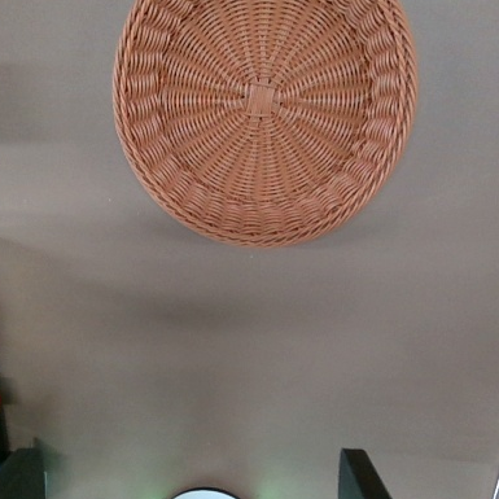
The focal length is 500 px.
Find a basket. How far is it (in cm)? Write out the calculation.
Location: (265, 91)
Opposite edges: (116, 112), (412, 112)
Size in the image = 412 - 116 = 296 px
Physical size ≈ 29.0 cm
Depth = focal length · physical size / size in the image = 500 · 29.0 / 296 = 49.0 cm
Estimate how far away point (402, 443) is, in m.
0.677
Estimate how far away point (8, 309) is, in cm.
65.4
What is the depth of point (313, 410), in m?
0.670
